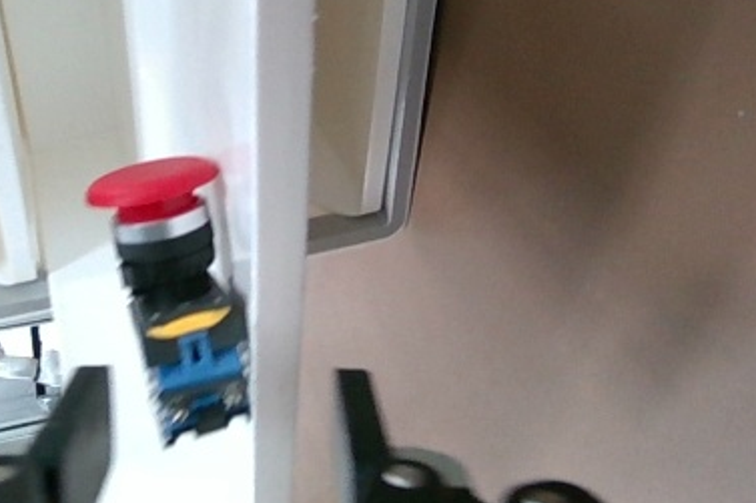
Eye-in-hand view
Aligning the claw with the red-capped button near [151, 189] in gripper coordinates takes 2.2cm left and 4.5cm up.
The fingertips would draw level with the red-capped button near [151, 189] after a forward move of 5.4cm.
